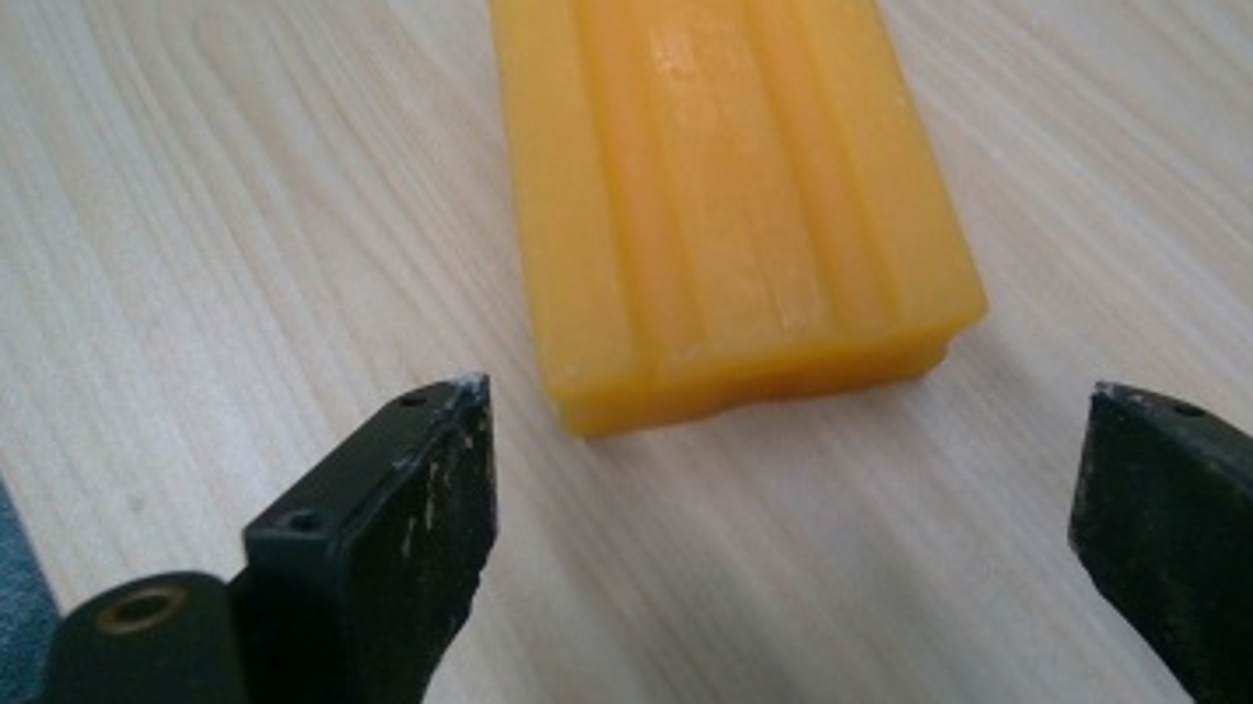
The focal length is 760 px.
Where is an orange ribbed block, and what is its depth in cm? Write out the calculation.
Location: (750, 264)
Opposite edges: (516, 192), (919, 121)
Size in the image = sqrt((919 - 516)**2 + (192 - 121)**2) = 409 px
Real size ~ 7.1 cm
Distance from the camera = focal length * real size / size in the image = 760 * 7.1 / 409 = 13.2 cm
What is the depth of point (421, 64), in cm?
17.0
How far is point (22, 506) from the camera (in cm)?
13.5
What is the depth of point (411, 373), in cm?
14.6
